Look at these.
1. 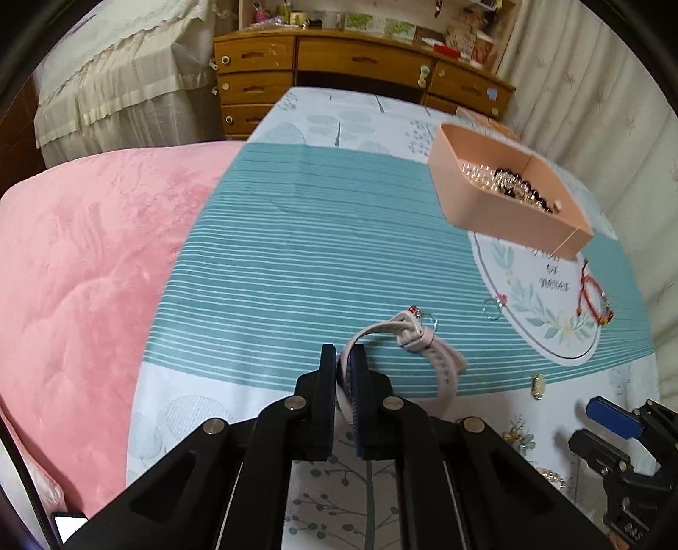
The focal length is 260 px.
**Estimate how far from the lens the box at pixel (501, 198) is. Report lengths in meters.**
About 0.167 meters.

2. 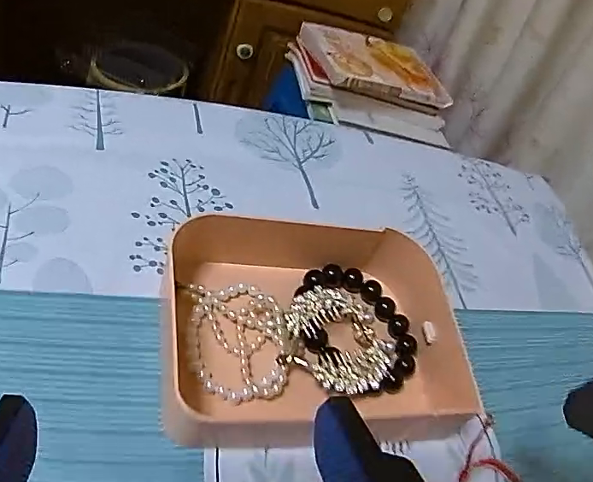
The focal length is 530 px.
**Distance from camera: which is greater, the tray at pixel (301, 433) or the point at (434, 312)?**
The point at (434, 312).

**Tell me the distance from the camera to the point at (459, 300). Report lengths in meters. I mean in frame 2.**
About 0.408 meters.

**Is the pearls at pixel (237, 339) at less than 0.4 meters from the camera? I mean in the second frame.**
Yes.

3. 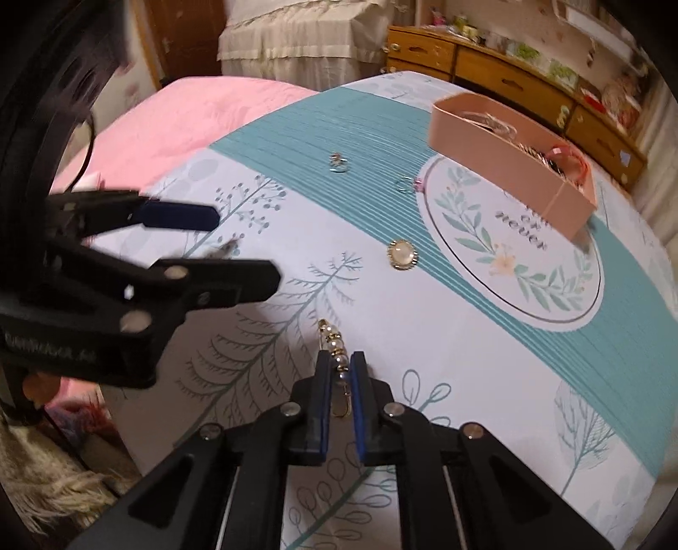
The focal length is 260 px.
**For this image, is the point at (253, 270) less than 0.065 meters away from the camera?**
No.

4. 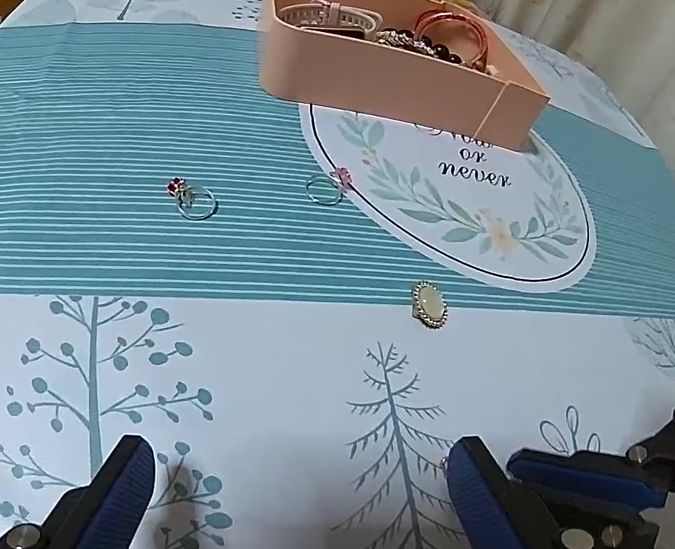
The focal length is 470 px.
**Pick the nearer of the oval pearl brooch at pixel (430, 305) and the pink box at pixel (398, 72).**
The oval pearl brooch.

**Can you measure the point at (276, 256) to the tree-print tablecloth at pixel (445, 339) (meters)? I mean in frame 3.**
About 0.116 meters.

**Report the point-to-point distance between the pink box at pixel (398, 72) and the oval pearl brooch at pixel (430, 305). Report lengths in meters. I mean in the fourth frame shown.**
About 0.141 meters.

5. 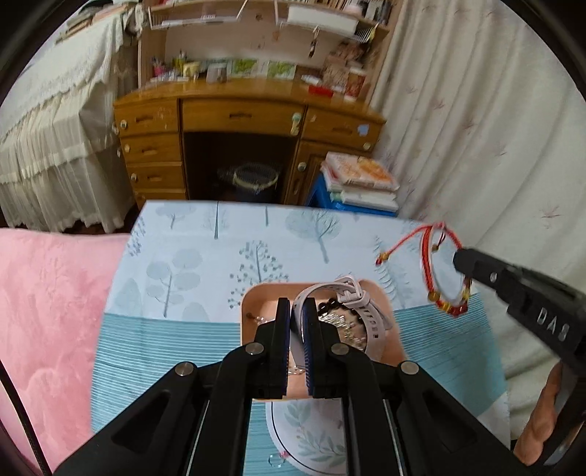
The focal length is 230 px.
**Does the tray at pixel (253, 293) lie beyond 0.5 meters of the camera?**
No.

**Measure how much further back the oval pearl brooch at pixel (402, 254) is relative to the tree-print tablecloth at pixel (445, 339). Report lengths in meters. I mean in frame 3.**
About 0.022 meters.

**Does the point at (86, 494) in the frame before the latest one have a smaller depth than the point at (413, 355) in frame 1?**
Yes.

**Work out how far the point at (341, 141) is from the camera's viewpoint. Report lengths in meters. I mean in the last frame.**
About 0.871 meters.

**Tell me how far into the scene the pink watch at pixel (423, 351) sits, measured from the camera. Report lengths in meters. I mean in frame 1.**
About 0.145 meters.

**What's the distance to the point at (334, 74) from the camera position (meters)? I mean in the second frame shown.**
About 0.800 meters.

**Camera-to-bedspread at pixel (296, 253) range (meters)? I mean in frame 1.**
About 0.174 meters.

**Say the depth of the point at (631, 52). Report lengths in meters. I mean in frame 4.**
About 0.579 meters.

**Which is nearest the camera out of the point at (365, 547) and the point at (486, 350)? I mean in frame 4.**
The point at (365, 547).

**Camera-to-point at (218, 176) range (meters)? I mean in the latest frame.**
About 1.123 meters.

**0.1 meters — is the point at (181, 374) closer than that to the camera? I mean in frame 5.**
Yes.

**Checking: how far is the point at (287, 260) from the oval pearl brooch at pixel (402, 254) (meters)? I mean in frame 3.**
About 0.072 meters.

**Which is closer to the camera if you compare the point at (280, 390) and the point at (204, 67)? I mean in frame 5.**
The point at (280, 390).

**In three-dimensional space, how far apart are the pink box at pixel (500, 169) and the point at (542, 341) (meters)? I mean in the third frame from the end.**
About 0.152 meters.

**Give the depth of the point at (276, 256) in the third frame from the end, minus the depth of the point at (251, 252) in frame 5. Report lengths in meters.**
-0.162 meters.

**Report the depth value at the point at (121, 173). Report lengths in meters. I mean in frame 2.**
About 0.366 meters.

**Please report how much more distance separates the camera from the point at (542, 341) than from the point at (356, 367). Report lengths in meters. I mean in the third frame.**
About 0.023 meters.

